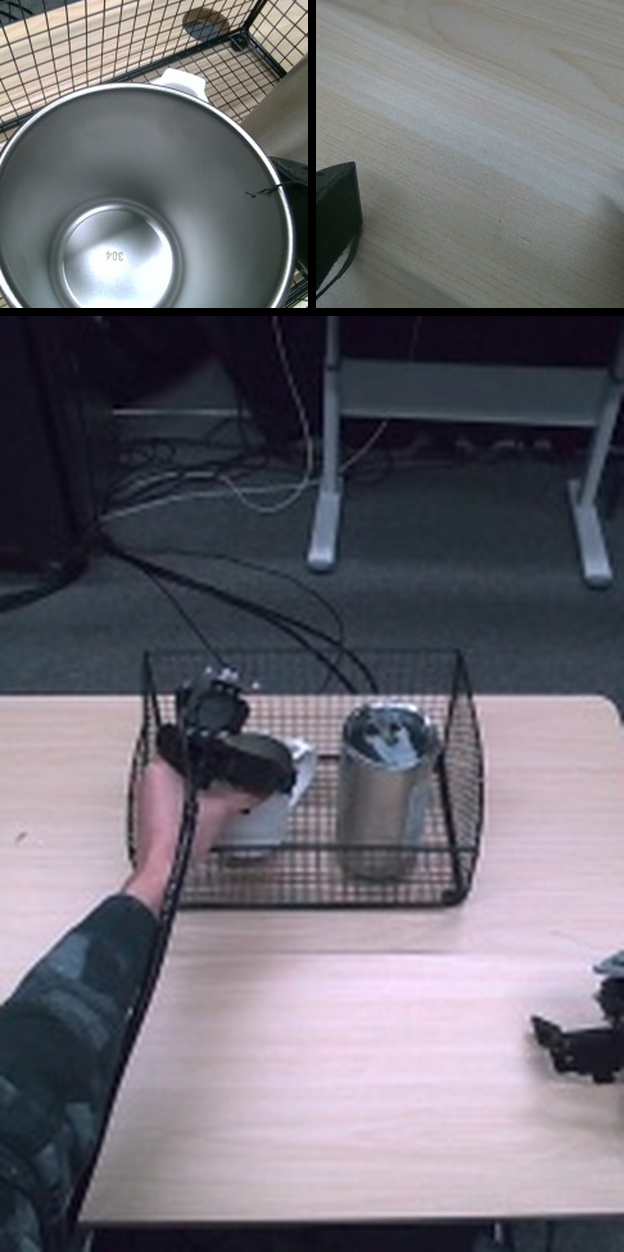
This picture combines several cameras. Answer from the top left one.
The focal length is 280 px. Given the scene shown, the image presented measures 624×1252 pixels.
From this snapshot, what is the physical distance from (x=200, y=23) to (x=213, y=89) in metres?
0.08

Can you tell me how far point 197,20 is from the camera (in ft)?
0.95

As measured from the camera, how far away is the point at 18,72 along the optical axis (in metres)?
0.17

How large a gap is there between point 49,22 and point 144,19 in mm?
96

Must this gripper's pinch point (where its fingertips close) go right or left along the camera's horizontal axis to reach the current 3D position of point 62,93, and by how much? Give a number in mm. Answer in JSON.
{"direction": "left", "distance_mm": 71}

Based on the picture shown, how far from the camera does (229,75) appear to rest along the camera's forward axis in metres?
0.27

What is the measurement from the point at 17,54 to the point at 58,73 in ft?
0.15

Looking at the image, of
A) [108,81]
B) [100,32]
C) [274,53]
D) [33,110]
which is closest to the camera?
[33,110]

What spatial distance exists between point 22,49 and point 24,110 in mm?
68

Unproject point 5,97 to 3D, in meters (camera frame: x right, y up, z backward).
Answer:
(-0.125, 0.048, -0.219)

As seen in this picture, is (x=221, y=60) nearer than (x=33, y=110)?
No

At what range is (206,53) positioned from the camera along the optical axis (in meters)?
0.28

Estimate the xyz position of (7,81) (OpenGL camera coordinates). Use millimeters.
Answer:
(-128, 64, -226)

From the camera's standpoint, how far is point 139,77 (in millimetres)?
248

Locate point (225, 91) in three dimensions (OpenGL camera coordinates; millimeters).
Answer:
(62, 56, -261)

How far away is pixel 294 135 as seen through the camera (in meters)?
0.14

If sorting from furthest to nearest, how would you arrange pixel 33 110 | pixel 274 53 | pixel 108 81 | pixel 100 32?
pixel 274 53
pixel 100 32
pixel 108 81
pixel 33 110

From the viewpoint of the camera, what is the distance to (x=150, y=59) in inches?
10.33

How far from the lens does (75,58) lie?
248mm

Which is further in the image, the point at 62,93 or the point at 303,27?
the point at 303,27

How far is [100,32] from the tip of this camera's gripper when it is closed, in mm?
203

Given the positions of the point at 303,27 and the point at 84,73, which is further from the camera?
the point at 303,27

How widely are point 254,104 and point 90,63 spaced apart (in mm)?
150

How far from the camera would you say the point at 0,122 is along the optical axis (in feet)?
0.69

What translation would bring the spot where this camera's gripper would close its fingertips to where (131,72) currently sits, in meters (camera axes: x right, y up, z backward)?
(-0.012, 0.078, -0.131)
